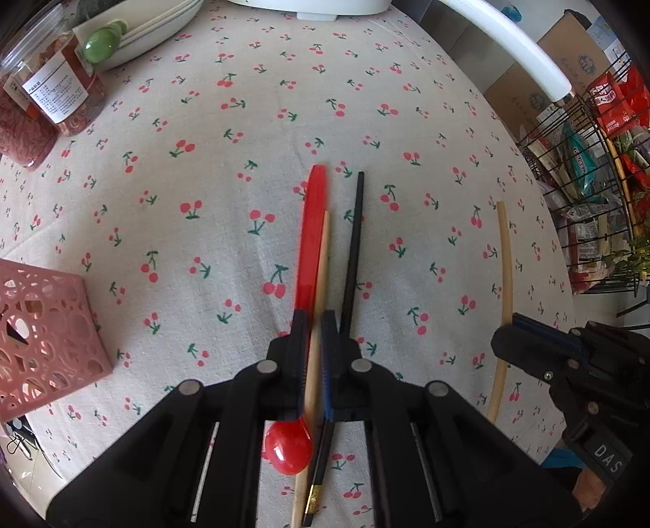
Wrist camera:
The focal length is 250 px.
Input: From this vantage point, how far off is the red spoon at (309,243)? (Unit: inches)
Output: 5.2 inches.
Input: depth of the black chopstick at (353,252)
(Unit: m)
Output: 0.136 meters.
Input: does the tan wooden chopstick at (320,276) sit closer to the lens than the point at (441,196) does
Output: Yes.
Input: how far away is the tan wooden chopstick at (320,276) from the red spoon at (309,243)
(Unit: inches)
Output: 0.7 inches.
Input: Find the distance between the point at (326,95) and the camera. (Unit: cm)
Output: 15.6 centimeters.
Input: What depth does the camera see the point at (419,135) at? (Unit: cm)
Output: 16.3 centimeters.
